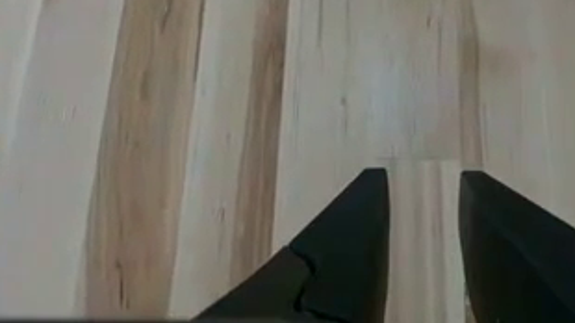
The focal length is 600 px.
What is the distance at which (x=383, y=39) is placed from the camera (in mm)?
305

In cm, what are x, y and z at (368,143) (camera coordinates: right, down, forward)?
(4.0, -0.9, 29.3)

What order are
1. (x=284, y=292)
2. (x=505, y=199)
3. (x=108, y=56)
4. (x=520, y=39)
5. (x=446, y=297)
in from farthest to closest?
(x=108, y=56), (x=520, y=39), (x=446, y=297), (x=505, y=199), (x=284, y=292)

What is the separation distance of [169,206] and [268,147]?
54 mm

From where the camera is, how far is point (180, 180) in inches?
11.90

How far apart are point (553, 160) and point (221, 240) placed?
163mm

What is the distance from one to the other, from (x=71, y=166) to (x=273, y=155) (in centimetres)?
9.9

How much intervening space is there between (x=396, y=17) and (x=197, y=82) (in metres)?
0.108

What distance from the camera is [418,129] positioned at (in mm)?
291

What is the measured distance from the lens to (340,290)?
66 mm

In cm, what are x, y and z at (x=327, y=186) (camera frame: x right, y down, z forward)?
(2.0, 1.2, 29.1)

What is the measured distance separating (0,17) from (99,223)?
5.07 inches

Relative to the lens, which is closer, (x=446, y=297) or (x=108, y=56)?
(x=446, y=297)

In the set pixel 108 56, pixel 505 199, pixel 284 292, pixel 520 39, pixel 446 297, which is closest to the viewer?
pixel 284 292

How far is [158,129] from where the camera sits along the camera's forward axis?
310 mm

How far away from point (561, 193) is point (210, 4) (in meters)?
0.204

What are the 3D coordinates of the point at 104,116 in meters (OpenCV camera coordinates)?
(-0.090, -0.024, 0.315)

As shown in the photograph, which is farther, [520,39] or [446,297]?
[520,39]

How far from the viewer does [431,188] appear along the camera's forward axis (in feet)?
0.931

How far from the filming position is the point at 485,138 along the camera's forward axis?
0.286 m

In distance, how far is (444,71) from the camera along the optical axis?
29.6 centimetres

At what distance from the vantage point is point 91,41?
1.070 feet

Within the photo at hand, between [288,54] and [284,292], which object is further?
[288,54]
